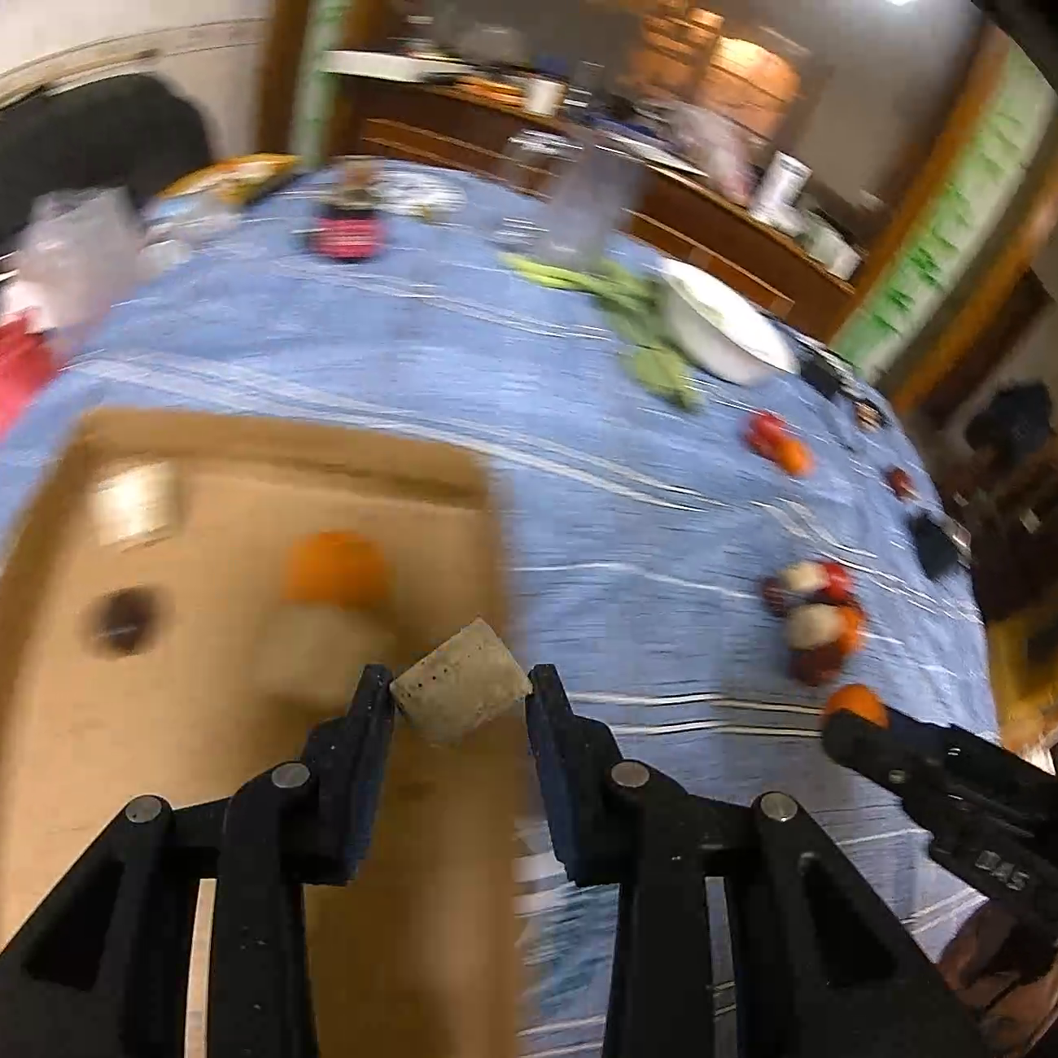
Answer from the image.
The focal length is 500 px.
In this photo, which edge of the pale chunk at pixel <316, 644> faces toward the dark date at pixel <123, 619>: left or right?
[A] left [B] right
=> [A] left
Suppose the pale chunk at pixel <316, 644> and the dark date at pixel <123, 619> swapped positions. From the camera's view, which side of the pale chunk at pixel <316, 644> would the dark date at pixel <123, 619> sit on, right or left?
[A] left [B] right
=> [B] right
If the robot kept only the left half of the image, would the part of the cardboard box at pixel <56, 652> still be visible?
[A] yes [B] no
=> [A] yes
